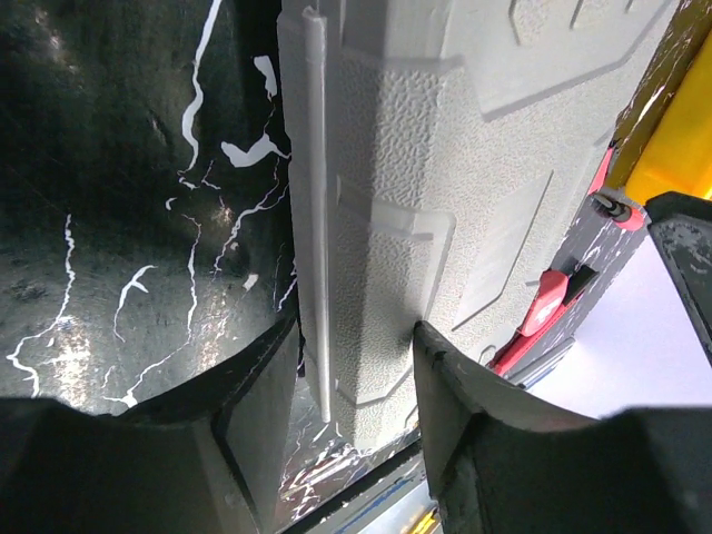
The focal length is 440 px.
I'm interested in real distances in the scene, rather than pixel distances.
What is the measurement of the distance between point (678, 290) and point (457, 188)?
15.3 cm

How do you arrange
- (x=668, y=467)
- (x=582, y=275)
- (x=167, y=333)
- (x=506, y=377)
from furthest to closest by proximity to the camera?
1. (x=506, y=377)
2. (x=582, y=275)
3. (x=167, y=333)
4. (x=668, y=467)

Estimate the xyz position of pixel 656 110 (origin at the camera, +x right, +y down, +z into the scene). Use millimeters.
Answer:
(232, -124, 333)

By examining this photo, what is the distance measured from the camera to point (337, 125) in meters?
0.09

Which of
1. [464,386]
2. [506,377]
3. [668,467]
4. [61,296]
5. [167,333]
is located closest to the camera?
[668,467]

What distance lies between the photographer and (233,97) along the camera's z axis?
0.11 meters

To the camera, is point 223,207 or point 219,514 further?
point 223,207

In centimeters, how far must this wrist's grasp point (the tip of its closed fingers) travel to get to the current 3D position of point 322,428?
14.4

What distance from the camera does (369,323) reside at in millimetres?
125

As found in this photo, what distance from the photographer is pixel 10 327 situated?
104 mm

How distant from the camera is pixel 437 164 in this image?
9.5 centimetres

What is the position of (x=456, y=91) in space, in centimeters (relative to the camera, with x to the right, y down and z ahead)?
(2.0, -3.6, 8.6)

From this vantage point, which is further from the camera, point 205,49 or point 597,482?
point 205,49

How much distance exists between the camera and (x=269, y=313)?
16.7cm

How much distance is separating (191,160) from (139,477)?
0.08 meters

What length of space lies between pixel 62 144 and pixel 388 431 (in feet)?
0.48

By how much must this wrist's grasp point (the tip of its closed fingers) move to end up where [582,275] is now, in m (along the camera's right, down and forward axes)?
(0.251, -0.015, 0.329)

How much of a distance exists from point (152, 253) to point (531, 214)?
120 mm

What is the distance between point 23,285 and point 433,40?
0.342 ft

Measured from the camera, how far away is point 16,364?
0.11 m

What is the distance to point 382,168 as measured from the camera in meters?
0.09

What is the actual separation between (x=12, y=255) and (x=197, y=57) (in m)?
0.06

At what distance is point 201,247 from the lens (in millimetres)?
128

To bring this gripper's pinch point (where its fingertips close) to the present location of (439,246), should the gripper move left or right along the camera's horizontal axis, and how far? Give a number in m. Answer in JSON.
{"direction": "right", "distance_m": 0.024}

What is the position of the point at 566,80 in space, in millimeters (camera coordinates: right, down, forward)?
(54, -49, 111)

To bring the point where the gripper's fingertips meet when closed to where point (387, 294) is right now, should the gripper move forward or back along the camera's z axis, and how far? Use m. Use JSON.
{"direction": "back", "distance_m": 0.031}

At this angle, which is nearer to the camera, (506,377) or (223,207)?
(223,207)
